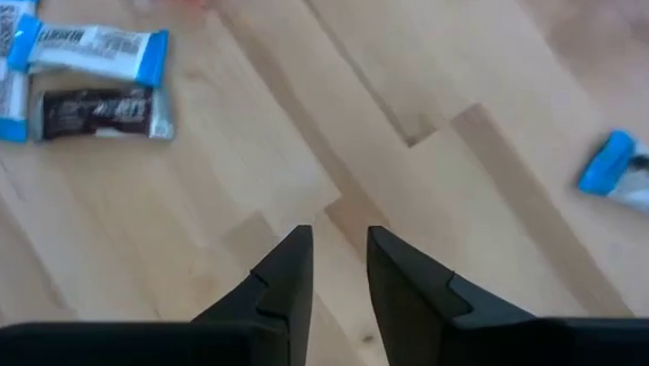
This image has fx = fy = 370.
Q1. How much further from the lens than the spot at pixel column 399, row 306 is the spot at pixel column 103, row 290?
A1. 13.7 centimetres.

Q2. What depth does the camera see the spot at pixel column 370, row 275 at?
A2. 10.2 centimetres.

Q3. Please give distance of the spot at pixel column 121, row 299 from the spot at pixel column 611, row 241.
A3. 27.1 centimetres.

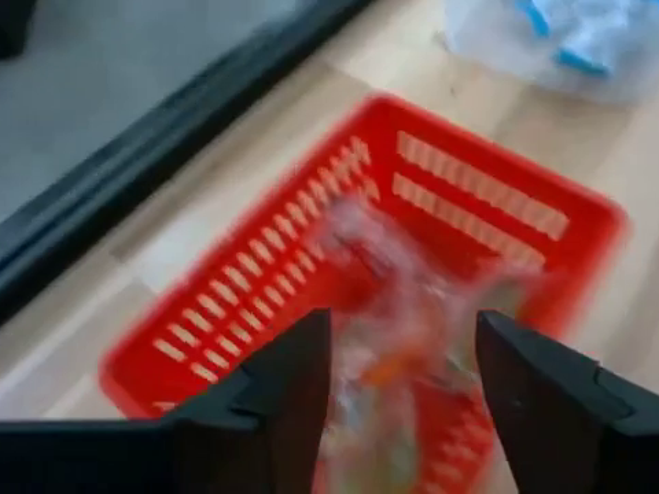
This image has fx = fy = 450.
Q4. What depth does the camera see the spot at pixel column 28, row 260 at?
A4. 22.3 centimetres.

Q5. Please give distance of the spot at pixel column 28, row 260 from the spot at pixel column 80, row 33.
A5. 201.9 centimetres.

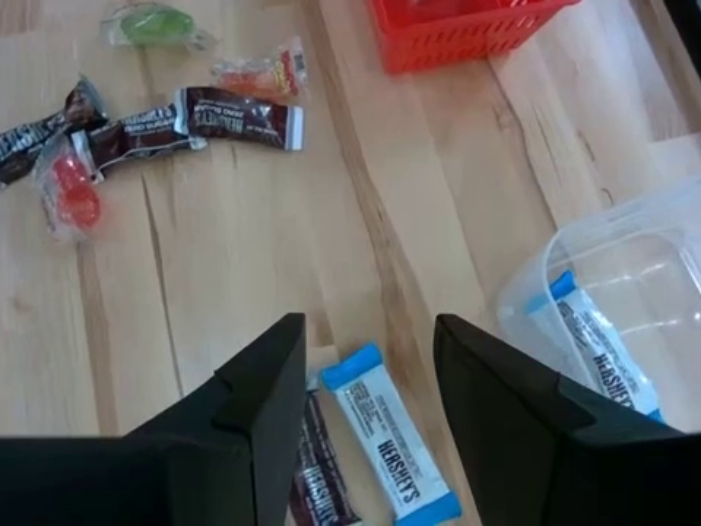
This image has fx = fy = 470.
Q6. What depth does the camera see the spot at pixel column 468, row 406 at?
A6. 8.9 centimetres.

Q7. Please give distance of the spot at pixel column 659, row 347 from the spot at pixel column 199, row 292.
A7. 25.8 centimetres.

